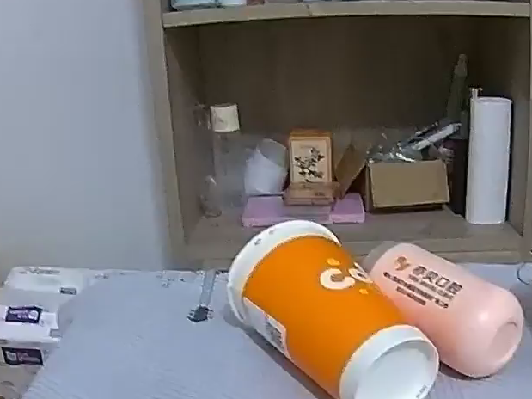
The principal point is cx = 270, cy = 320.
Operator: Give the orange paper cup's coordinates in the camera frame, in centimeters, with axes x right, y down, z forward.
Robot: (1.7, 0.8, 39.2)
